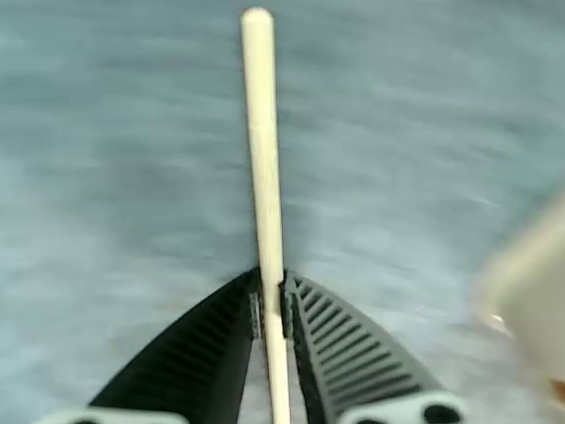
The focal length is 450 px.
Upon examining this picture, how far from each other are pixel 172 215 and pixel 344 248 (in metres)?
0.04

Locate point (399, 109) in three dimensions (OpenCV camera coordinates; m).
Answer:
(0.023, -0.020, 0.089)

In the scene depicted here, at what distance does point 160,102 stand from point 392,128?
0.05 m

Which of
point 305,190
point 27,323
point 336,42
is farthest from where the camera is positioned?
point 27,323

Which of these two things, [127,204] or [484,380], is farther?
[484,380]

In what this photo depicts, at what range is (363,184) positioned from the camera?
100mm

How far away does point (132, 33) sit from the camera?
0.08 metres

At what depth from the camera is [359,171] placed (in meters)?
0.10

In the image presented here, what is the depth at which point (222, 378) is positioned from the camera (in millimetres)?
93

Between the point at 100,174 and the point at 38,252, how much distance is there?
3.4 centimetres

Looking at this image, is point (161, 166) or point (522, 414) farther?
point (522, 414)

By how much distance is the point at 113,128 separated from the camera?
0.312 feet

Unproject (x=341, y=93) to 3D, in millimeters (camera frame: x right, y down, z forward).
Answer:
(11, -23, 87)

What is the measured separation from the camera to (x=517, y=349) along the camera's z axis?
132 millimetres

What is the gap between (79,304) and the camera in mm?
130

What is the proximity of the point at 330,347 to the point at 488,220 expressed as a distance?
0.05 metres

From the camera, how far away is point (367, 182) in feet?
0.33

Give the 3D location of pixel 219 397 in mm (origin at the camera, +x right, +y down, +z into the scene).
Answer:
(-13, 37, 91)

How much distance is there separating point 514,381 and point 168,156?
0.13 meters

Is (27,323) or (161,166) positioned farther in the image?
(27,323)

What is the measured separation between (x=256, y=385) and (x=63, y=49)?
110 mm

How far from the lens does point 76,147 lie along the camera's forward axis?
98 mm

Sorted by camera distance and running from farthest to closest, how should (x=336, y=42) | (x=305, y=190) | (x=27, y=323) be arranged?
(x=27, y=323) → (x=305, y=190) → (x=336, y=42)
